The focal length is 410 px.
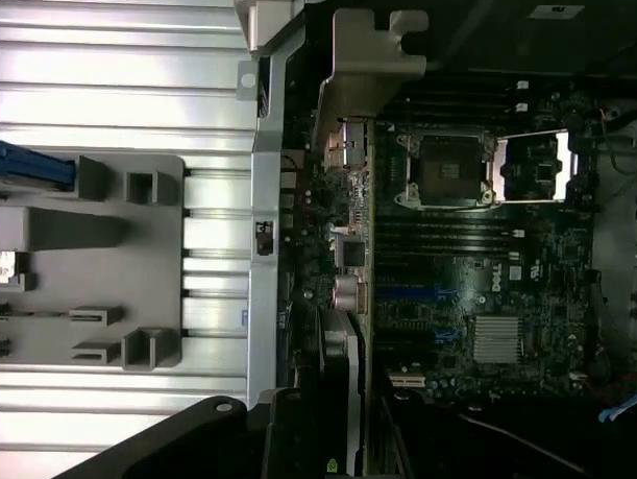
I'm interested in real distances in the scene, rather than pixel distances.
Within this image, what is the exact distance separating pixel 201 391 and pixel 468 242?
30.1cm

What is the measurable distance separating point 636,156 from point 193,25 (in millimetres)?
456

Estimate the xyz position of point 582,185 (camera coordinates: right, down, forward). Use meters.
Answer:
(0.253, -0.052, 0.391)

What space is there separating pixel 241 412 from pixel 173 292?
32.9 cm

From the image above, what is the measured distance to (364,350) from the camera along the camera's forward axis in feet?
0.432

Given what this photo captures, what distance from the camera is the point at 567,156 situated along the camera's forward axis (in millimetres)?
340

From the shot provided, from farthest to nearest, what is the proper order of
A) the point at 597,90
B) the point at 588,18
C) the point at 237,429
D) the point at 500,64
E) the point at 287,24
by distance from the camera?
the point at 597,90 → the point at 500,64 → the point at 588,18 → the point at 287,24 → the point at 237,429

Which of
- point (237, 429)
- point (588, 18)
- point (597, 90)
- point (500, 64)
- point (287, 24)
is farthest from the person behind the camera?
point (597, 90)

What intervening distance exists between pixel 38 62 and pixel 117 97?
8.5 centimetres

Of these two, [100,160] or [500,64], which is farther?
[100,160]

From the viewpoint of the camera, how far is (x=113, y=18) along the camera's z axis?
1.314ft

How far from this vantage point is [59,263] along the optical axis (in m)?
0.399

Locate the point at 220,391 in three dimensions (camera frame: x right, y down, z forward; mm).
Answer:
(-98, 153, 409)

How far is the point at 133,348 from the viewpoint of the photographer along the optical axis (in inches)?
14.67

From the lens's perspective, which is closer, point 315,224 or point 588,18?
point 588,18

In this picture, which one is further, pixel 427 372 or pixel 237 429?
pixel 427 372

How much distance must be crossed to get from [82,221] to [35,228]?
0.066 meters

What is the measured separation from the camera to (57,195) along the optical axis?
35.8 centimetres

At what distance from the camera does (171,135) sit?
404 mm

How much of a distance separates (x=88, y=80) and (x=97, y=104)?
0.082 ft

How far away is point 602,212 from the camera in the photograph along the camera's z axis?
1.322 ft

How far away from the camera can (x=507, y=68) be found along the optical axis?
0.377m

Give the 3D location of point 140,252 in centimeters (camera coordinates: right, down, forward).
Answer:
(-17.5, 1.2, 40.1)
